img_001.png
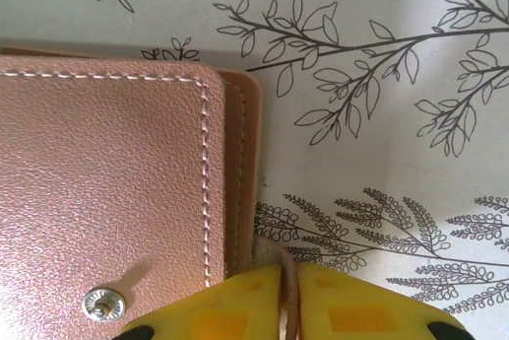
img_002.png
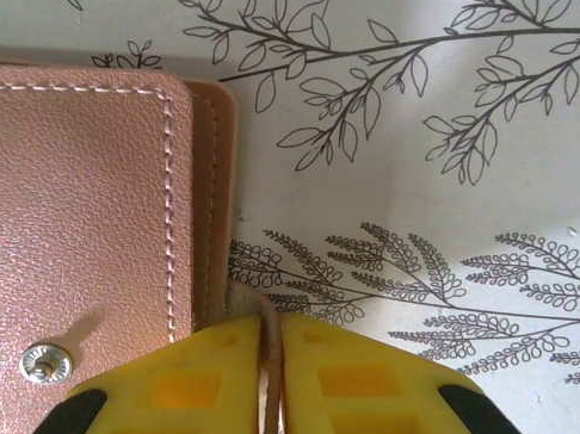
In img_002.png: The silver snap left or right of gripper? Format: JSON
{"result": "left"}
